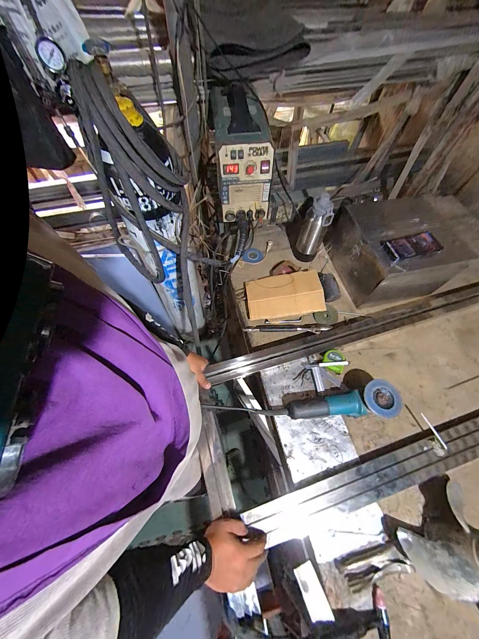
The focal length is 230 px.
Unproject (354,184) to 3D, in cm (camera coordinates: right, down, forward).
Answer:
(78.1, -91.5, 155.3)

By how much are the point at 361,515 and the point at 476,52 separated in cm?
169.5

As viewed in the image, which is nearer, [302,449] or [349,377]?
[302,449]

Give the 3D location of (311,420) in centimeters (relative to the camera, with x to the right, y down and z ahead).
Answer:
(21.0, 29.1, 66.5)

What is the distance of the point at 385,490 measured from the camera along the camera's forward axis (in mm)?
557

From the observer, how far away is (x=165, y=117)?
0.752 metres

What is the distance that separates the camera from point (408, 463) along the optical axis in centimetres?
58.1

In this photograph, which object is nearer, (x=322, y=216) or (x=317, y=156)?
(x=322, y=216)

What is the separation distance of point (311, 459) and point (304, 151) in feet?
5.805

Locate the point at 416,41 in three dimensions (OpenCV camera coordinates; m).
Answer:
(0.631, -0.988, 0.817)

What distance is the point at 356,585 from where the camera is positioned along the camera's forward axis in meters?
0.495

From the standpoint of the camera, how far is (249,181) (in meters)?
0.674

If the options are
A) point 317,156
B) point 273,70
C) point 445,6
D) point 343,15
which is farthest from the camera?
point 317,156

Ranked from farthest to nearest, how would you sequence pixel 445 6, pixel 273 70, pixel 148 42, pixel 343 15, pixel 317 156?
pixel 317 156
pixel 445 6
pixel 343 15
pixel 273 70
pixel 148 42

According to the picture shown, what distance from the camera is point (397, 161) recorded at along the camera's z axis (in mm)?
1683

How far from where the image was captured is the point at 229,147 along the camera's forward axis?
597mm

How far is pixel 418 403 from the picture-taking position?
2.264 feet

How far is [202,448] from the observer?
1.961 feet

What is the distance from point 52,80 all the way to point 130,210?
11.34 inches

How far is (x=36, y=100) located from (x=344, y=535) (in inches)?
47.13

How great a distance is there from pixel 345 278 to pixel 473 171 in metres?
1.566

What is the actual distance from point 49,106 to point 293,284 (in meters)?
0.778

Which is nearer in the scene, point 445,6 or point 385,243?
point 385,243
